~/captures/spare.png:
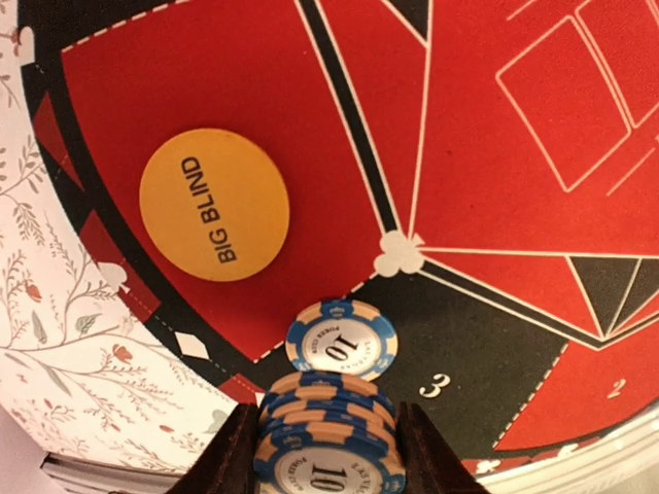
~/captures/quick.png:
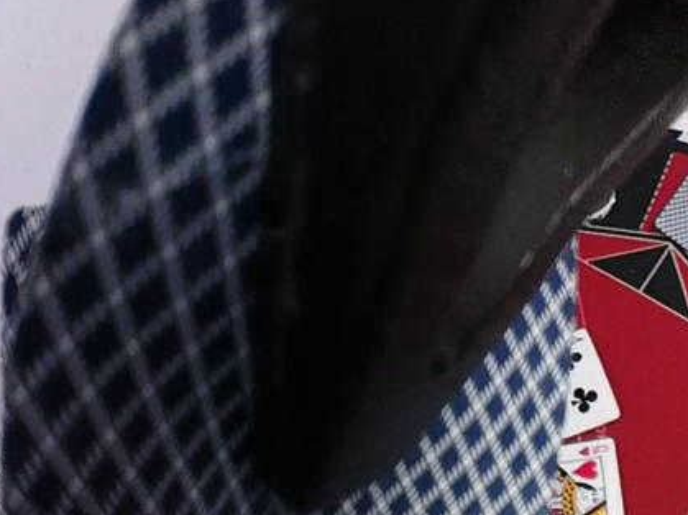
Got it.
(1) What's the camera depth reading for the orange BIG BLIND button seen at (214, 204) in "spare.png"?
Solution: 3.9in, roughly.
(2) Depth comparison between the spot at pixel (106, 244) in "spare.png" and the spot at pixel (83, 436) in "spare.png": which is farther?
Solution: The spot at pixel (83, 436) in "spare.png" is further away.
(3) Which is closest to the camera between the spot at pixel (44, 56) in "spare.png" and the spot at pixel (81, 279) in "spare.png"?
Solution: The spot at pixel (44, 56) in "spare.png" is closer.
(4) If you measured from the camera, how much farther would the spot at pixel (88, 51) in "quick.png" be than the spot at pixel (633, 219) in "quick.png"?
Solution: About 7.5in further away.
